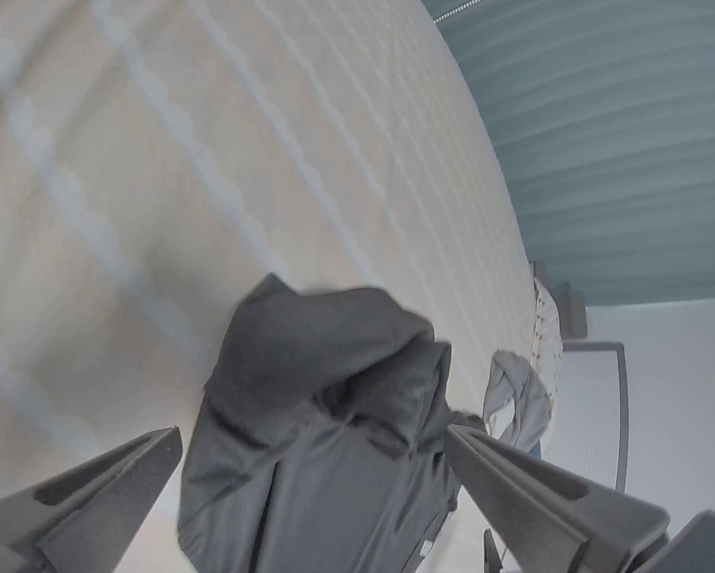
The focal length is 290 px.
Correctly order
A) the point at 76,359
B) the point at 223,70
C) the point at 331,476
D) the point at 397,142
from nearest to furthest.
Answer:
the point at 76,359, the point at 223,70, the point at 331,476, the point at 397,142

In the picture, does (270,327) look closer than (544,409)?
Yes

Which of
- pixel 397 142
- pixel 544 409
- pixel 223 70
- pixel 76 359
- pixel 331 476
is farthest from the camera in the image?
pixel 544 409

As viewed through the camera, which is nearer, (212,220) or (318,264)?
(212,220)

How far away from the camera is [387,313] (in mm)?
165

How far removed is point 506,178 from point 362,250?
4.463 feet

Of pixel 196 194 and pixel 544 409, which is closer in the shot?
pixel 196 194

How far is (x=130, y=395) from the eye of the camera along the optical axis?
0.106 metres

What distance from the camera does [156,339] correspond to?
0.393ft

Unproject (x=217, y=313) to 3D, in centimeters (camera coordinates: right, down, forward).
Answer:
(-7.9, 1.5, 14.8)

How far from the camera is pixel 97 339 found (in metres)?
0.097

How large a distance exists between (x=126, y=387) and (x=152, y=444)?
0.216ft

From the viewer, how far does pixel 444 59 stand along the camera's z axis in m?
0.675

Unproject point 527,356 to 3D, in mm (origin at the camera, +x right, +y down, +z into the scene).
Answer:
(628, 246, 970)

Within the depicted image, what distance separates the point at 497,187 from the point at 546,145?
56.7 cm

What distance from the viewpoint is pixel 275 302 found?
156 mm

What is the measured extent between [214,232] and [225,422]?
109 mm

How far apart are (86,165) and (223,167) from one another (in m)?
0.081

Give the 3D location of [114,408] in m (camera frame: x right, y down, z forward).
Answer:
(-0.114, 0.059, 0.098)

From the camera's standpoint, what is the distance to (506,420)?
51.4 cm

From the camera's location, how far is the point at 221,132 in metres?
0.157

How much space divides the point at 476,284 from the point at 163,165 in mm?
514

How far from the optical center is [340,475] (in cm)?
20.6
